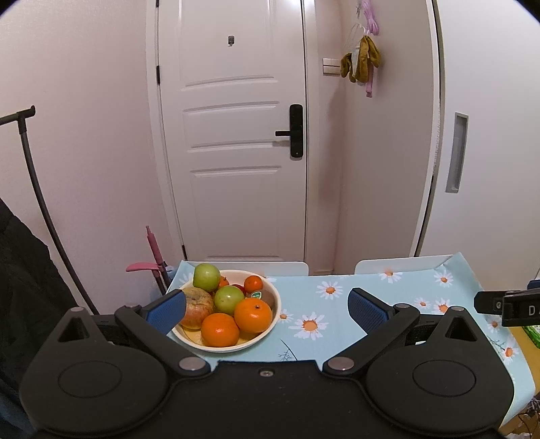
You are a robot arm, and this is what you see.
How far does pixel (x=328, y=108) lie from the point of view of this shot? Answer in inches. 44.5
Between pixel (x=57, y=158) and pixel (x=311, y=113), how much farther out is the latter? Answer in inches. 23.3
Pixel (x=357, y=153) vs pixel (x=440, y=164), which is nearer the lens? pixel (x=440, y=164)
